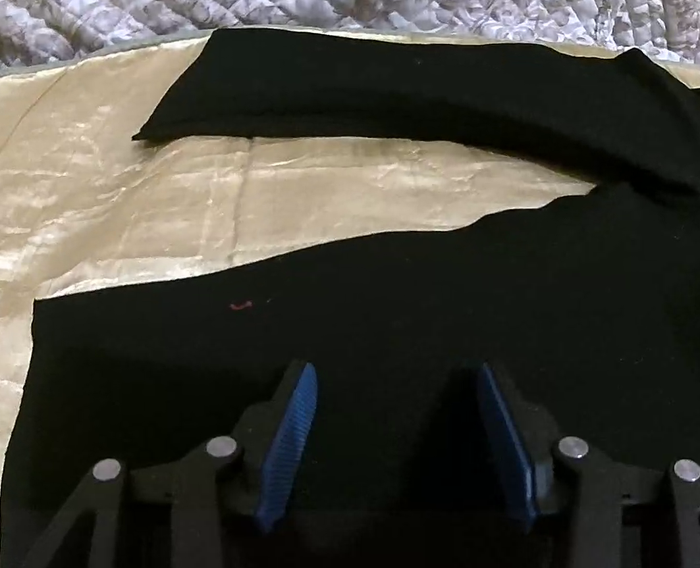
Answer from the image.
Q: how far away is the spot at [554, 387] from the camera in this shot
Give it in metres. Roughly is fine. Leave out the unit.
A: 0.12
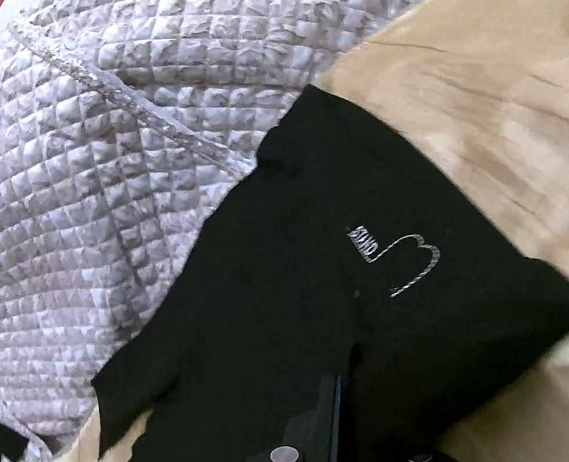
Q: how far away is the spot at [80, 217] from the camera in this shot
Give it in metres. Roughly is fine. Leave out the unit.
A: 0.43
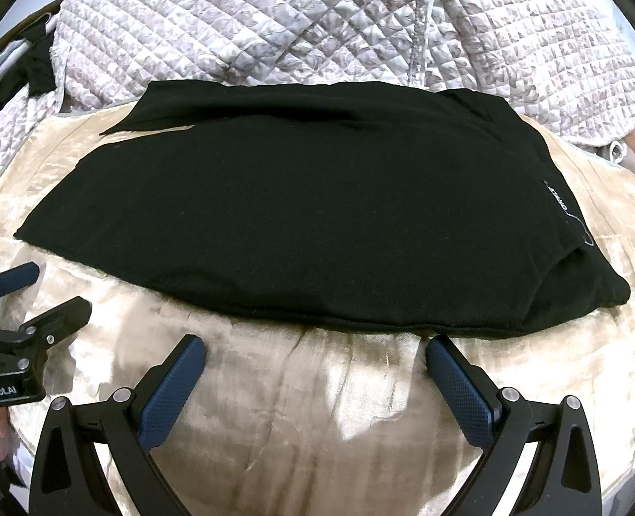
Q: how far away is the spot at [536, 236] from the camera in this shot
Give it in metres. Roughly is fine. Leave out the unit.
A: 0.13
